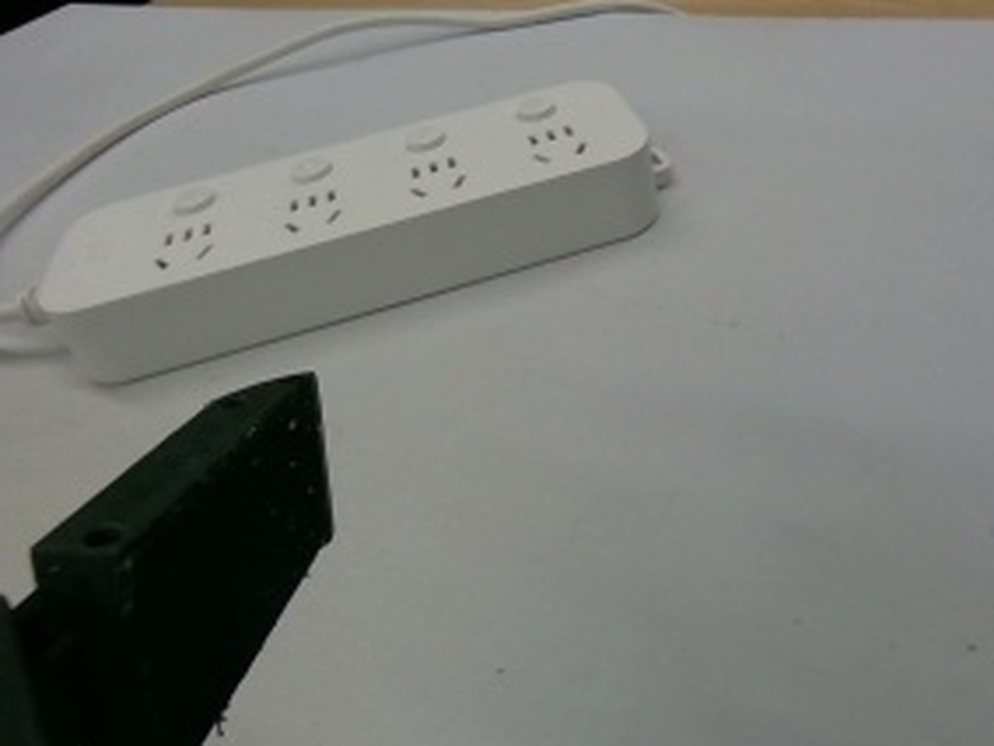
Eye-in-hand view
Before I go further, how long is the power strip in inches? Use a full sentence.
The object referred to as the power strip is roughly 7.7 inches long.

Report the depth value at the round button near x=313, y=166. Give it in inches. Use a full sentence.
Measured from the camera, the round button near x=313, y=166 is 10.6 inches away.

Give the depth of the power strip relative to the camera. Give it in inches. Use a full sentence.
In this image, the depth of the power strip is roughly 9.2 inches.

